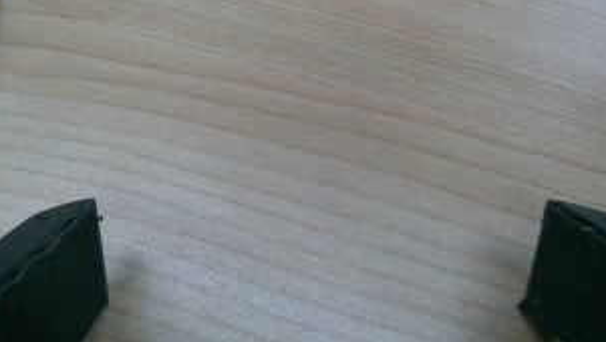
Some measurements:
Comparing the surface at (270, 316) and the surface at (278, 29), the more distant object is the surface at (278, 29).
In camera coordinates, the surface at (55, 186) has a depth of 10.3 cm.
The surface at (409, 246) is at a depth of 10.0 cm.
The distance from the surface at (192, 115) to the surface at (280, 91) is 2.5 cm.
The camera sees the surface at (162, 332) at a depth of 8.8 cm.
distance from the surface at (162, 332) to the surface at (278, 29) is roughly 9.0 cm
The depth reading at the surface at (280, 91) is 12.0 cm.
